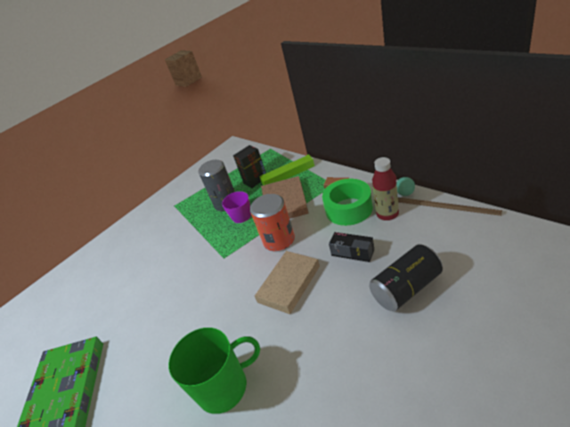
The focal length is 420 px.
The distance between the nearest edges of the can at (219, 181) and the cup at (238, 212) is 13 millimeters.
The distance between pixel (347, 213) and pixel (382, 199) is 79 millimeters.
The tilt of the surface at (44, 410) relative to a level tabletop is 0°.
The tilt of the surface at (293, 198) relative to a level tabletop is 0°.
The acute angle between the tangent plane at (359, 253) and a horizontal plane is 90°.
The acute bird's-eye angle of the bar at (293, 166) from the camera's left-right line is 24°.
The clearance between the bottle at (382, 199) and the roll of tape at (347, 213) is 10 millimeters.
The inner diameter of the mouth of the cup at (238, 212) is 63 millimeters.
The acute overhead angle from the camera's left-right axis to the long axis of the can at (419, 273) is 35°.
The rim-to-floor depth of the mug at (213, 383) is 98 millimeters.
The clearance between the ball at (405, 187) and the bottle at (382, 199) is 28 millimeters.
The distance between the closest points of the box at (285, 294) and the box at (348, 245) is 34 millimeters.
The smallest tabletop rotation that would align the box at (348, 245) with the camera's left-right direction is 25°.
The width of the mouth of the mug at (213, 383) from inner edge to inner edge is 96 millimeters.
